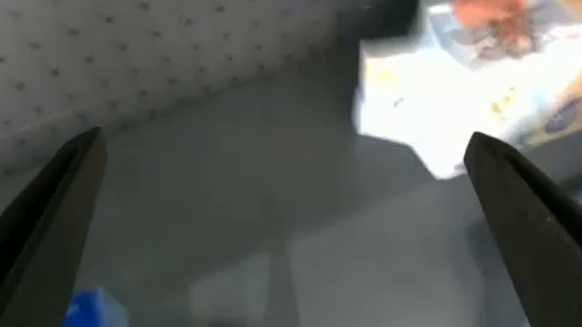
### Could you estimate how far pixel (481, 232) is from the camera (centimetres)? Number only.
32.1

### Please determine how far apart pixel (155, 59) and pixel (468, 260) are. Answer in centimetres. Number only.
25.5

### Which of pixel (78, 221) and pixel (383, 2) is at the greater distance from the camera?
pixel (383, 2)

